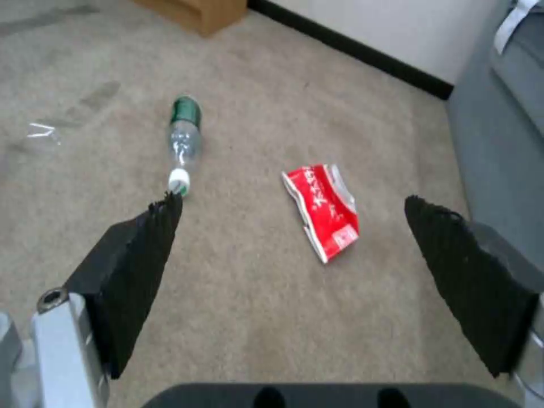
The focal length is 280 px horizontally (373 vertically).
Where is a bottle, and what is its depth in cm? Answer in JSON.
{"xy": [184, 131], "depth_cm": 45.3}
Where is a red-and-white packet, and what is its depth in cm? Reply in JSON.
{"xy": [326, 203], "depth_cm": 48.0}
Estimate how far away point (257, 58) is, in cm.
84.6
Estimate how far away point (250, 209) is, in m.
0.46
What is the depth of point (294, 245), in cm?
43.3
